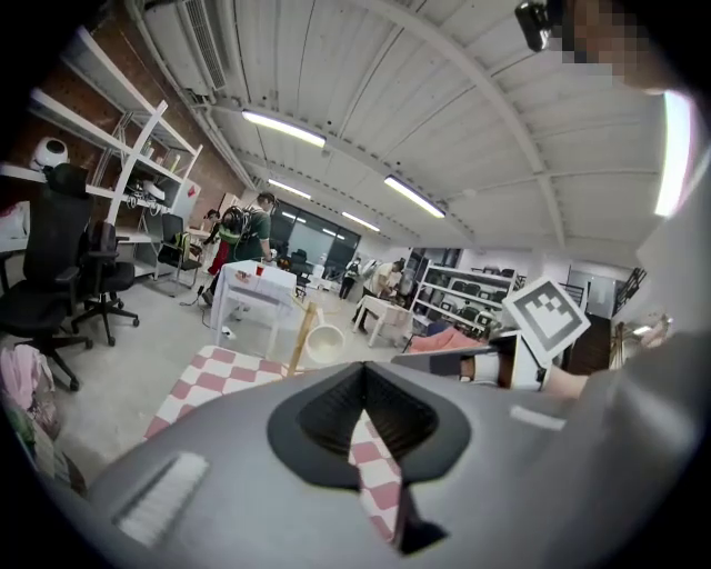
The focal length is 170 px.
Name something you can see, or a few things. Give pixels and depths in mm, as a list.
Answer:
- table [253, 292]: 1261 mm

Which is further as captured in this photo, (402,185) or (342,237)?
(342,237)

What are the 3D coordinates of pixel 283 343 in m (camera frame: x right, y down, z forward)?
(-0.864, 0.728, 1.821)

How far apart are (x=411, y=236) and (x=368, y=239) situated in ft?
4.260

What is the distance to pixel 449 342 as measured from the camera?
6.546 ft

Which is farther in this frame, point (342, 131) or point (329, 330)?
point (342, 131)

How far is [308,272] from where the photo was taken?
12.951ft

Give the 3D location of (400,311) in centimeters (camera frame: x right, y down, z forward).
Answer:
(74.3, 50.4, 279.7)

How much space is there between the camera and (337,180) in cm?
333.0

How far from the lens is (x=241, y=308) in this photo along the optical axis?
1812 mm

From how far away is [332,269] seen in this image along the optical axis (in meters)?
5.223

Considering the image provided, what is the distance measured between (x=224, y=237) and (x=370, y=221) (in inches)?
139.08

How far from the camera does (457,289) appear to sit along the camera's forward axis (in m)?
2.901

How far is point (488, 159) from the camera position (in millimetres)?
1356

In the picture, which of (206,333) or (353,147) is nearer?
(206,333)

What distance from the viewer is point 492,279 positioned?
228.9cm

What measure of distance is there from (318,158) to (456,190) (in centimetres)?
247.7

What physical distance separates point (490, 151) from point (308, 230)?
4695 mm
